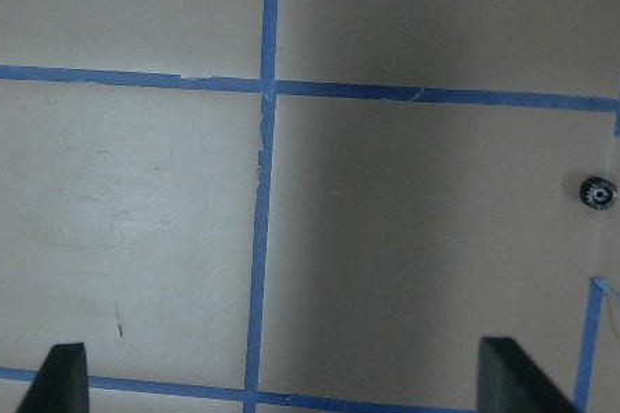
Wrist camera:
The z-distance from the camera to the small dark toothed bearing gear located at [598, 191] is 0.44m.
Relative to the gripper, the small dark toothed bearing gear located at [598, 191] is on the right.
